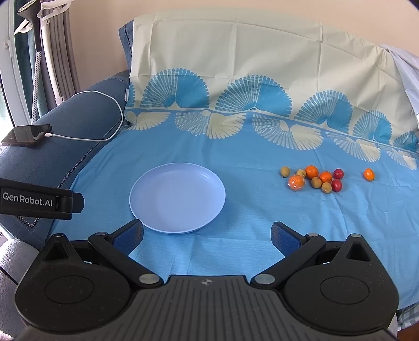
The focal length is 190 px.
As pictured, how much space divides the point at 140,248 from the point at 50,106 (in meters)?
0.873

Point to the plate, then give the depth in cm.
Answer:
(177,198), 40.0 cm

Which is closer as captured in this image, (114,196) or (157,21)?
(114,196)

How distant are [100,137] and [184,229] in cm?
39.1

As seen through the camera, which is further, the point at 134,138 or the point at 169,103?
the point at 169,103

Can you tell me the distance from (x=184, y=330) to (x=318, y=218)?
0.401m

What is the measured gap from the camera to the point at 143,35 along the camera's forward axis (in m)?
0.556

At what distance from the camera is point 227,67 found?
0.596 m

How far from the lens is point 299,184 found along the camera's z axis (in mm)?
408

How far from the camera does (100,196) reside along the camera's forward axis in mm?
396

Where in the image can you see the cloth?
[236,157]

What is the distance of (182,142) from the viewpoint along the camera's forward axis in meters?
0.550

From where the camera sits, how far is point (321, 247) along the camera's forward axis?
74 mm

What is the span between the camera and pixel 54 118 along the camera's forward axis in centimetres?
37.9

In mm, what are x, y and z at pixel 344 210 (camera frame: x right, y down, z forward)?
(316, 79, 367)

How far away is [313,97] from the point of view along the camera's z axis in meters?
0.558

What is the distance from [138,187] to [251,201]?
0.788ft

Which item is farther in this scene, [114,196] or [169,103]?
[169,103]

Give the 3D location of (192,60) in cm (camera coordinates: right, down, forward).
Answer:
(-5.2, -39.9, 59.6)
